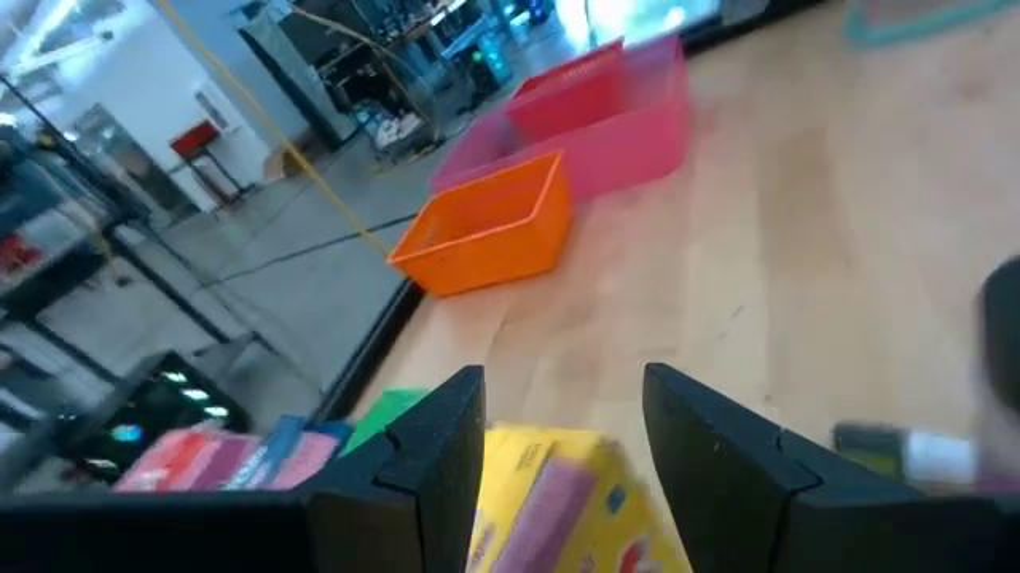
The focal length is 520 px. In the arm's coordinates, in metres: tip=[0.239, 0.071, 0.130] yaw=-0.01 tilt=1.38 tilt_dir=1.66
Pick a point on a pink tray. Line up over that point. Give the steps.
Pink tray: at (625, 152)
Spot straight below the gripper: (614, 466)
Offset right in the picture ≈ 0.048 m
Offset up in the picture ≈ 0.355 m
Picture right, in the arm's axes = (cos(yaw), sin(yaw)) = (cos(-0.01), sin(-0.01)) = (1.000, -0.010)
Picture up, in the arm's axes = (-sin(yaw), cos(yaw)) = (0.010, 1.000)
Move = offset right × picture right + offset up × picture up = 0.048 × (1.000, -0.010) + 0.355 × (0.010, 1.000) = (0.052, 0.355) m
Goal = tip + move = (0.239, 0.071) + (0.052, 0.355) = (0.291, 0.426) m
Distance to move = √(0.052² + 0.355²) = 0.359 m
Lined up already (within 0.02 m)? 0.359 ≥ 0.02, so no
